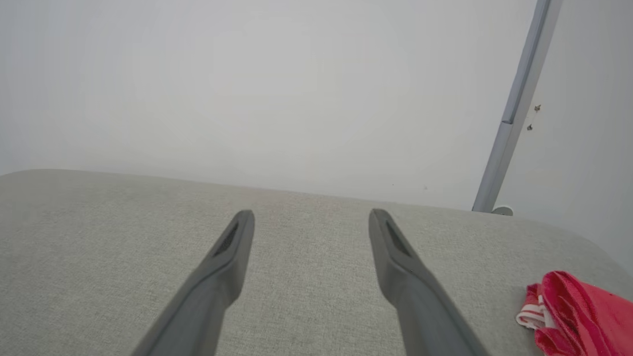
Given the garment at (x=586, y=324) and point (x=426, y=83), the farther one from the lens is point (x=426, y=83).
